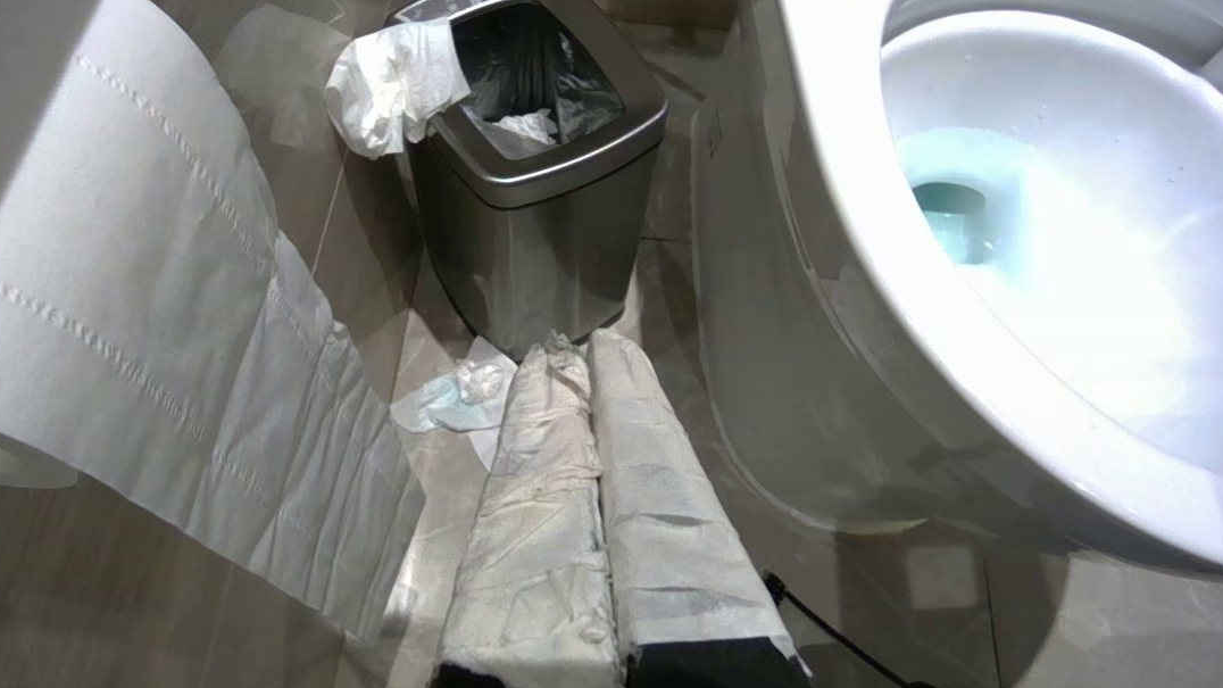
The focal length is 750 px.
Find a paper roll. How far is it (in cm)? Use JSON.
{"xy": [52, 295], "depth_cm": 14.8}
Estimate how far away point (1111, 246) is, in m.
0.54
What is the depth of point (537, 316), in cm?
72.5
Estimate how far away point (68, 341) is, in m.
0.15
